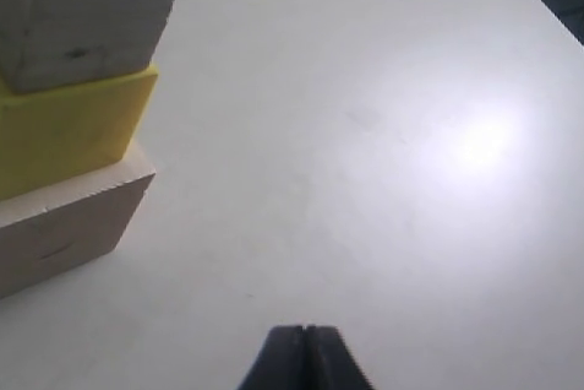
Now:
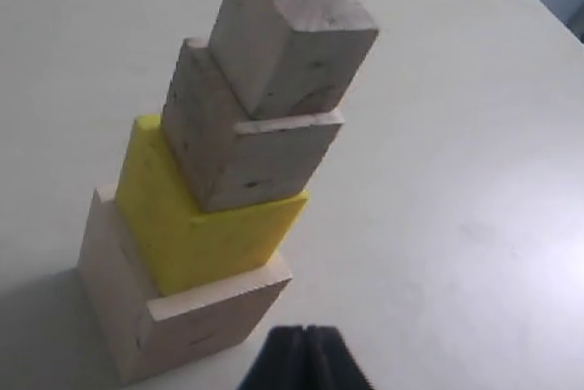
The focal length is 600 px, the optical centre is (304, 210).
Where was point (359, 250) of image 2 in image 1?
[241, 144]
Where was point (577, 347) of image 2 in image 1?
[462, 227]
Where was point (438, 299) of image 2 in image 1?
[327, 190]
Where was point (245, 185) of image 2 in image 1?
[67, 55]
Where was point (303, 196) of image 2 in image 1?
[152, 71]
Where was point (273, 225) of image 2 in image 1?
[120, 109]
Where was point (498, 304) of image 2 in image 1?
[387, 191]
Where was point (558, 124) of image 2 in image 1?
[444, 5]
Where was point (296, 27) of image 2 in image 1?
out of view
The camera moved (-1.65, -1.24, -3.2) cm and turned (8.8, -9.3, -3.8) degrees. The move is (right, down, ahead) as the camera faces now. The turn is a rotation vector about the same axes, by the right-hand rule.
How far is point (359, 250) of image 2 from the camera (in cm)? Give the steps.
Match in image 1: (241, 144)
Lens distortion: small
Corrected for the turn = (241, 144) rotated by (-8.8, 9.3, 3.8) degrees = (340, 236)
Parallax in x = 340 − 359 = -19 px
Pixels from centre = 340 − 304 = 36 px
Depth = (focal length × move right − pixels from centre × move ahead) / parallax = (600 × (-1.65) − 36 × (-3.2)) / (-19) = (-990 − (-115.2)) / (-19) = -874.8 / (-19) = 46.0 cm
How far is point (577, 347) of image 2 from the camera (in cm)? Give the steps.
Match in image 1: (462, 227)
Lens distortion: small
Corrected for the turn = (462, 227) rotated by (-8.8, 9.3, 3.8) degrees = (571, 339)
Parallax in y = 339 − 347 = -8 px, too small to triangulate
Depth by eye ≈ 49.8 cm
